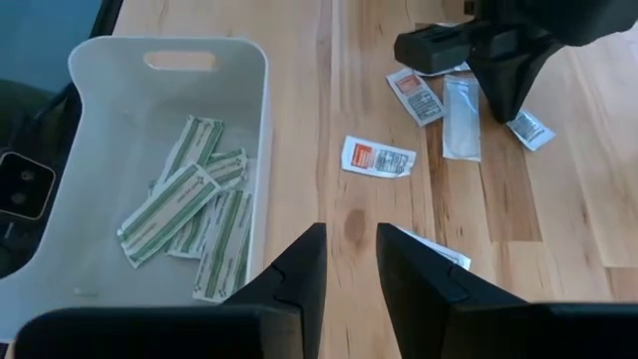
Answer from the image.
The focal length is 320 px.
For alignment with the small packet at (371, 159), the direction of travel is right.
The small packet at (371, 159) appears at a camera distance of twenty-eight centimetres.
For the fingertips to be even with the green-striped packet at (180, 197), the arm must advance fourteen centimetres.
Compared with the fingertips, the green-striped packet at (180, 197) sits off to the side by thirteen centimetres left.
